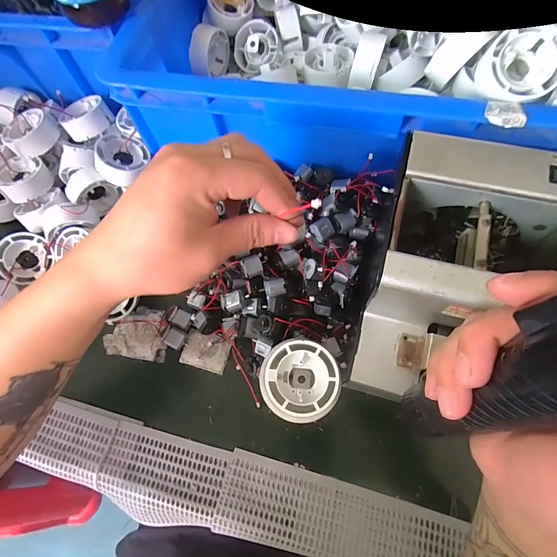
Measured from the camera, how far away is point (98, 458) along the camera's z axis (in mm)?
321

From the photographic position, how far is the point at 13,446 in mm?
242

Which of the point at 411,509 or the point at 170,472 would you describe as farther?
the point at 170,472

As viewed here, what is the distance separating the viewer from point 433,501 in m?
0.35

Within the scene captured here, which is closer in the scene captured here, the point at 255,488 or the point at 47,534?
the point at 255,488

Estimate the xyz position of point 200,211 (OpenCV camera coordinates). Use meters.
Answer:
(-0.042, -0.036, 0.188)

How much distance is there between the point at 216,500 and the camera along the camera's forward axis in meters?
0.31

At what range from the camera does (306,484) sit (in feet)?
1.02

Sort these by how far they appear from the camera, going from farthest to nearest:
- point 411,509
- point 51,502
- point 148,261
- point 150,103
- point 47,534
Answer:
1. point 47,534
2. point 51,502
3. point 150,103
4. point 411,509
5. point 148,261

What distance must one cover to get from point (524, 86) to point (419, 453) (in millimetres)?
356

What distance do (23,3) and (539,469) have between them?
31.68 inches

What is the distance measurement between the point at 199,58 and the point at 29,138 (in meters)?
0.21

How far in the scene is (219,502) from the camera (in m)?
0.31

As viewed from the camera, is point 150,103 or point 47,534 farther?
point 47,534

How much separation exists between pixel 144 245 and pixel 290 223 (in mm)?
88

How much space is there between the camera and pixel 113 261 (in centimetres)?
18.9

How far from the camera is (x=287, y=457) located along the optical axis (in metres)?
0.58

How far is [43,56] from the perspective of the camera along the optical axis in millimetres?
391

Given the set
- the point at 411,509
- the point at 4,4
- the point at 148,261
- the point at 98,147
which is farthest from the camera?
the point at 4,4

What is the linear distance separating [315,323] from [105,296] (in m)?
0.19

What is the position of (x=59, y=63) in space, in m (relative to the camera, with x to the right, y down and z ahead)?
(-0.242, -0.238, 0.385)

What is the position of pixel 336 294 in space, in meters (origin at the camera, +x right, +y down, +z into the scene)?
(0.054, 0.015, 0.326)

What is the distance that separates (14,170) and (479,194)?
47.3 cm
